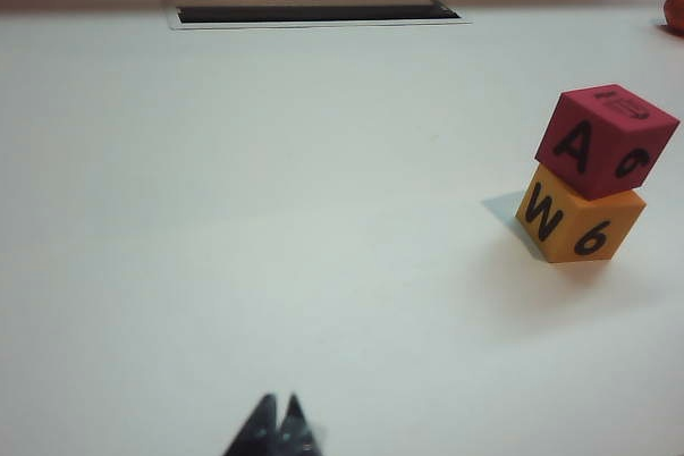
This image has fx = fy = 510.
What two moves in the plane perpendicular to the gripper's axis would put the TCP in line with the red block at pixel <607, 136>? 17 centimeters to the right, 3 centimeters down
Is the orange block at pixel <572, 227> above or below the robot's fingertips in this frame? above
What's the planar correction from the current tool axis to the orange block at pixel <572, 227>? 16 centimeters to the right, 9 centimeters down
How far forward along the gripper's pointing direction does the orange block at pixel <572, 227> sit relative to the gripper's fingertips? 22 centimeters
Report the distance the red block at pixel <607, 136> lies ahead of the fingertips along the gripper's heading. 22 centimeters
